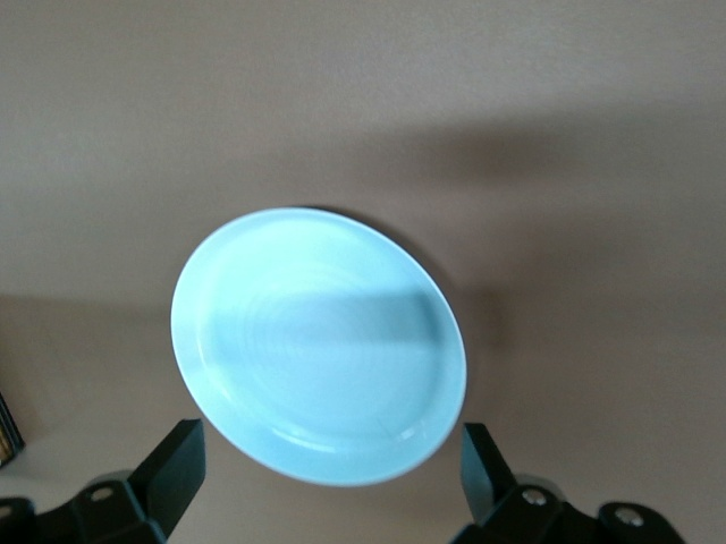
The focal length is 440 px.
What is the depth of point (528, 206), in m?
0.22
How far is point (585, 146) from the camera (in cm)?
20.5
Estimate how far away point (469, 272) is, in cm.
24.1
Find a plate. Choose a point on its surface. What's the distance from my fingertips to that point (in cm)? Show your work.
Where the fingertips would meet: at (337, 433), depth ≈ 16.4 cm
Plate: at (318, 363), depth ≈ 28.3 cm
Ahead = object depth − fingertip depth = 28.3 − 16.4 = 11.9 cm
Right of the fingertips ≈ -2.0 cm
Down from the fingertips ≈ -0.2 cm
Distance = √(ahead² + right² + down²) = √(11.9² + (-2.0)² + (-0.2)²) = 12.1 cm
